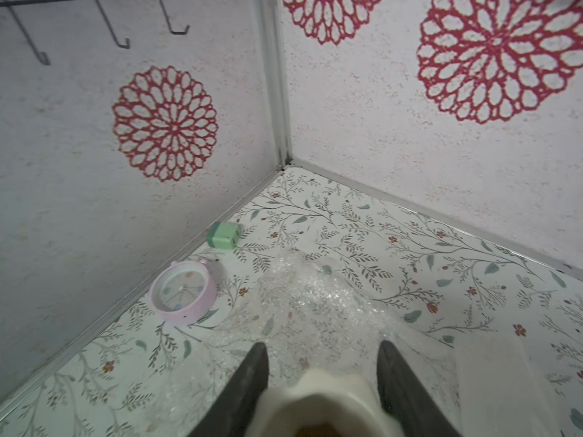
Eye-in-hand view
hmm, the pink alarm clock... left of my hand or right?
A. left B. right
A
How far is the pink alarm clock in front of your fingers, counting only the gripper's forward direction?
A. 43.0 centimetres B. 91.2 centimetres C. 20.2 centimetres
C
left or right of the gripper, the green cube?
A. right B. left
B
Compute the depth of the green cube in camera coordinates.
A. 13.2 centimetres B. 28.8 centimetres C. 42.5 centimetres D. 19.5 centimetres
C
